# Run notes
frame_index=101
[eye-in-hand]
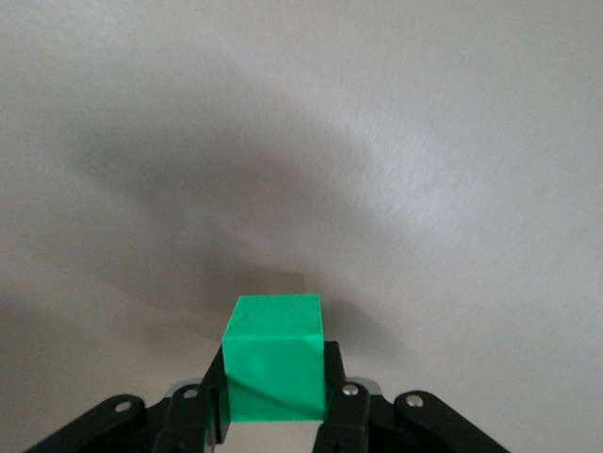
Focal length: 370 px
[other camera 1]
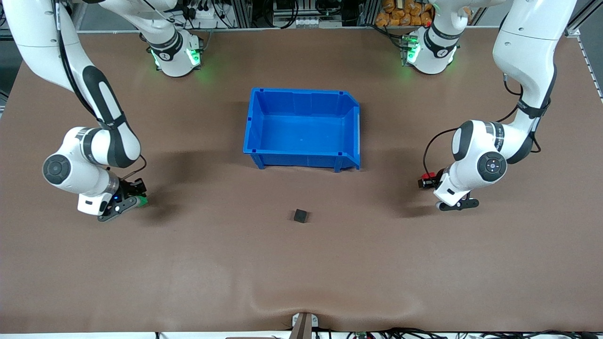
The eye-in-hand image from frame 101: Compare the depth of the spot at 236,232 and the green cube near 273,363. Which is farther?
That's the spot at 236,232.

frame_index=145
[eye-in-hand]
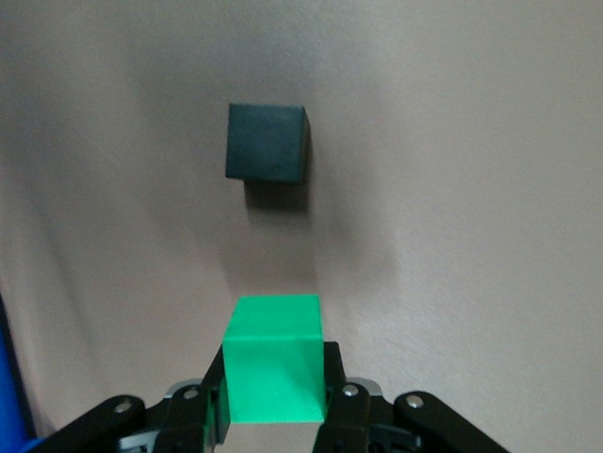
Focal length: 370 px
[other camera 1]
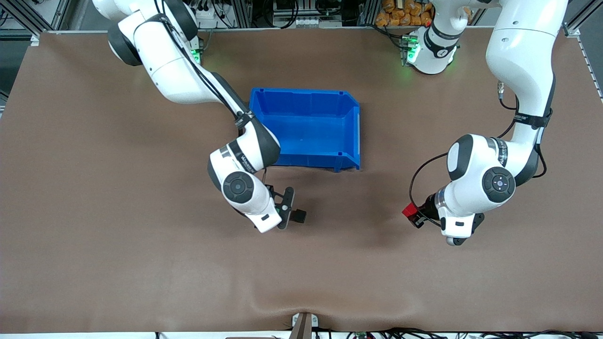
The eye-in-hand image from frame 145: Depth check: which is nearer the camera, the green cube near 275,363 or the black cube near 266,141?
That's the green cube.

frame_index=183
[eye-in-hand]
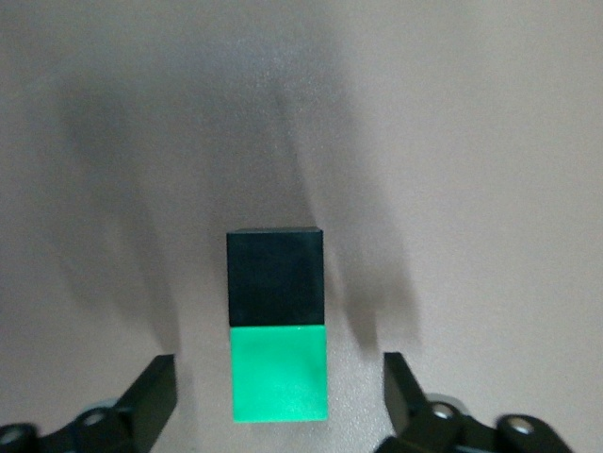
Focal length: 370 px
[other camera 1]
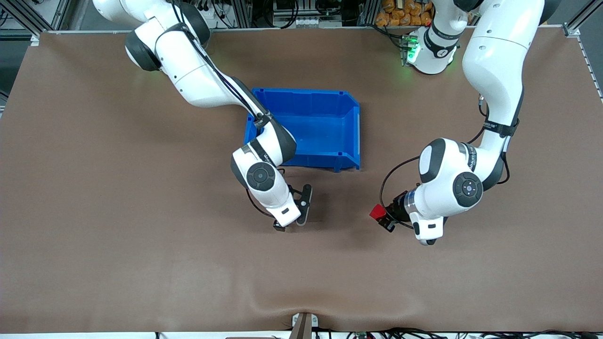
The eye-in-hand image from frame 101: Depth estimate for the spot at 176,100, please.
Depth: 16.1 cm.

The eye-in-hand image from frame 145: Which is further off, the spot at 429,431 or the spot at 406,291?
The farther one is the spot at 406,291.

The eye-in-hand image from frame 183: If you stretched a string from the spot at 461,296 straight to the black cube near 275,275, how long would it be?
approx 9.3 cm

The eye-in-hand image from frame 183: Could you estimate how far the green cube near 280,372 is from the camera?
Its depth is about 12.8 cm.

